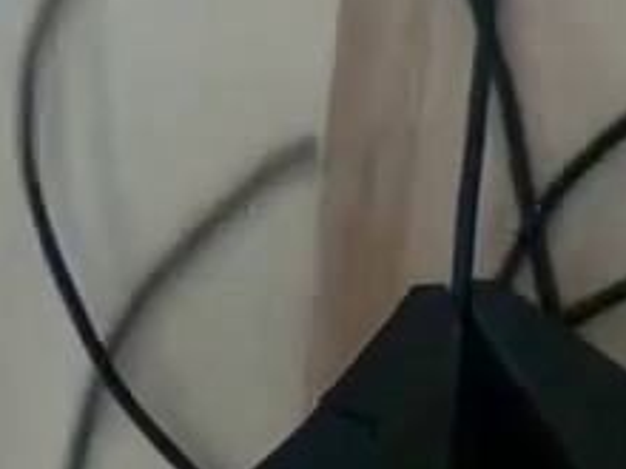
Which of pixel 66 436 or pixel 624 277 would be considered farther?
pixel 66 436

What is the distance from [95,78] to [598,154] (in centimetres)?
7.4

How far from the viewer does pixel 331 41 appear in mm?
121

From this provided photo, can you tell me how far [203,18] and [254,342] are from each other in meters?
0.05

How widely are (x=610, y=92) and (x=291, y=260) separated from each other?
4.7 cm

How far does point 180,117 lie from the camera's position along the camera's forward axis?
0.13m

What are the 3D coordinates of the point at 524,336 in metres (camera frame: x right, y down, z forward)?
(0.020, 0.010, 0.087)

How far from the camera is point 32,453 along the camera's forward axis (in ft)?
0.48

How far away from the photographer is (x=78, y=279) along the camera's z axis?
0.464 ft

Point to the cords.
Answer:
[479,86]

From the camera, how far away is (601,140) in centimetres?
10.8

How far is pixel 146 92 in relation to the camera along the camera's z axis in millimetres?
134

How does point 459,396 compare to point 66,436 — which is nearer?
point 459,396

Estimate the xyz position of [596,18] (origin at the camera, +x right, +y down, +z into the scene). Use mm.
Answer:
(34, -26, 107)

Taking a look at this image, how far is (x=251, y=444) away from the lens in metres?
0.13

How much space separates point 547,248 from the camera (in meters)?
0.11

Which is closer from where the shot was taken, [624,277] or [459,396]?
[459,396]

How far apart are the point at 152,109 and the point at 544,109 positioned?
5.7 cm
